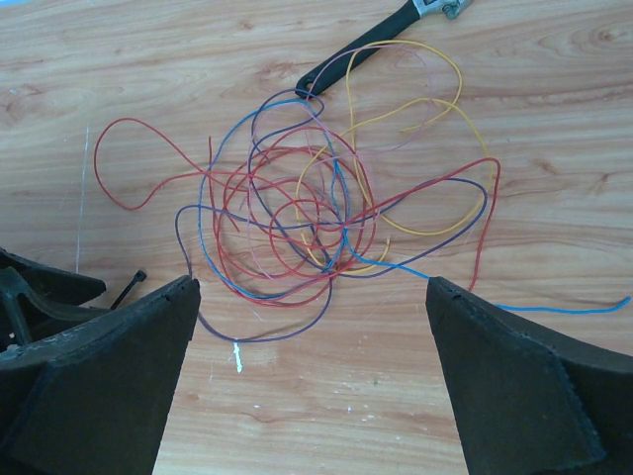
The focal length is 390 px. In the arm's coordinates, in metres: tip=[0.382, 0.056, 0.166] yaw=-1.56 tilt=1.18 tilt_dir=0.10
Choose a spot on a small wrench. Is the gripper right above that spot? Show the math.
Small wrench: pixel (401, 20)
Spot straight below the gripper: (349, 320)
Offset right in the image ~ 0.057 m
Offset up in the image ~ 0.261 m
Image right, in the arm's axes = (cos(yaw), sin(yaw)) = (cos(-1.56), sin(-1.56)) = (0.011, -1.000)
Image up, in the arm's axes = (-sin(yaw), cos(yaw)) = (1.000, 0.011)
Move = offset right * image right + offset up * image up = 0.057 * (0.011, -1.000) + 0.261 * (1.000, 0.011) = (0.262, -0.054) m
Target = tip + move = (0.382, 0.056) + (0.262, -0.054) = (0.644, 0.002) m
Length of the move = sqrt(0.262**2 + (-0.054)**2) = 0.268 m
Lined up (within 0.02 m)? 0.268 >= 0.02, so no
